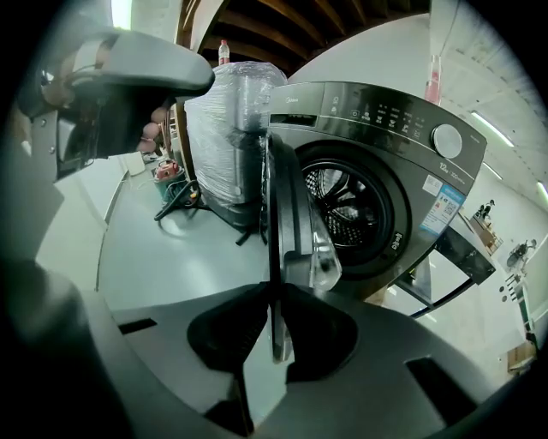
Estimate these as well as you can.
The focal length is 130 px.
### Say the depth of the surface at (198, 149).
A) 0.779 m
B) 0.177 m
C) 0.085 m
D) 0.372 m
A

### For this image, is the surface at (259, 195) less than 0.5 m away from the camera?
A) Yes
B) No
B

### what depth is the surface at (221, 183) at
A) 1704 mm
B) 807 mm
B

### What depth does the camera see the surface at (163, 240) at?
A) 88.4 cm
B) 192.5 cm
A

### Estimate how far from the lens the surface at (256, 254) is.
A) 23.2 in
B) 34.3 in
B

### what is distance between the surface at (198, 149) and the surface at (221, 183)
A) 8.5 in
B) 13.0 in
B

